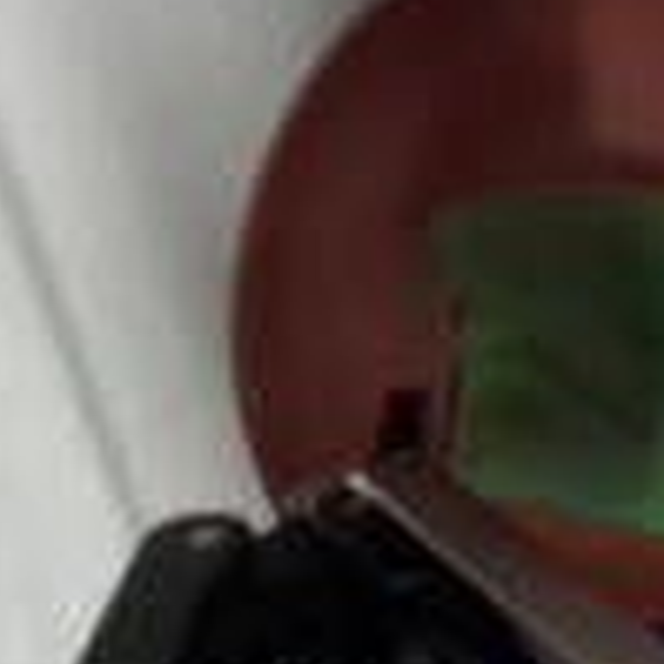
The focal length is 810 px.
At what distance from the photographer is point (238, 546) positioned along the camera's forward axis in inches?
4.08

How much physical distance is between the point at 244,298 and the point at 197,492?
9.5cm

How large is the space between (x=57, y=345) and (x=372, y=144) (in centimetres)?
10.5

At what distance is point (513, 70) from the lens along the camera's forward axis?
0.186m

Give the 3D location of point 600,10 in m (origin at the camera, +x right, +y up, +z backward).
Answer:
(0.059, 0.072, -0.171)

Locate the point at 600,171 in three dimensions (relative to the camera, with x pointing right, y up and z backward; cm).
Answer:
(6.8, 4.1, -19.7)

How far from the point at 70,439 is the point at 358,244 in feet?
0.331

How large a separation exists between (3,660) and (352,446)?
0.438ft

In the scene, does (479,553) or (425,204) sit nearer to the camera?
(479,553)

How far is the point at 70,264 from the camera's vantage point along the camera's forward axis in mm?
224

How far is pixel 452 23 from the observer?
16.4 cm

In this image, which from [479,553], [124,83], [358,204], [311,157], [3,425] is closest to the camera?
[479,553]

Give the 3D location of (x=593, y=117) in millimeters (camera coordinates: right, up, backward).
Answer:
(65, 54, -194)

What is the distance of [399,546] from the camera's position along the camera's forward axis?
0.329ft

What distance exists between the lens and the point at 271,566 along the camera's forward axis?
10.8 centimetres

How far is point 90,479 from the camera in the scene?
0.239 meters

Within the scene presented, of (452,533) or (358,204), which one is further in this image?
(358,204)

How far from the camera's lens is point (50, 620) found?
251mm

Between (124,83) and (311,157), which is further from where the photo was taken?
(124,83)

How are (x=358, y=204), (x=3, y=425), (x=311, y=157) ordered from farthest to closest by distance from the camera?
(x=3, y=425) → (x=358, y=204) → (x=311, y=157)

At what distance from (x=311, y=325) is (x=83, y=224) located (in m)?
0.074

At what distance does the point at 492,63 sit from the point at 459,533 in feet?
0.411

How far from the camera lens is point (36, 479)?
24.1cm
